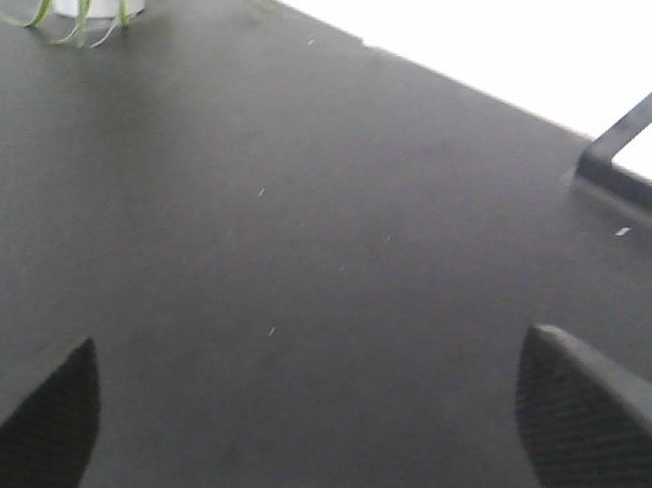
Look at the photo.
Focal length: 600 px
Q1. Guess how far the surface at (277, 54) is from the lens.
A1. about 30 inches

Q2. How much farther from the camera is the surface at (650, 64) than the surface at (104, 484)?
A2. about 12 inches

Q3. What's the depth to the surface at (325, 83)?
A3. about 27 inches

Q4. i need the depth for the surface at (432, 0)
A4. about 29 inches

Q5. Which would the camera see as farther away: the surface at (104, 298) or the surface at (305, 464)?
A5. the surface at (104, 298)

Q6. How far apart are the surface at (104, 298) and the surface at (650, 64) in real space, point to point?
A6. about 21 inches

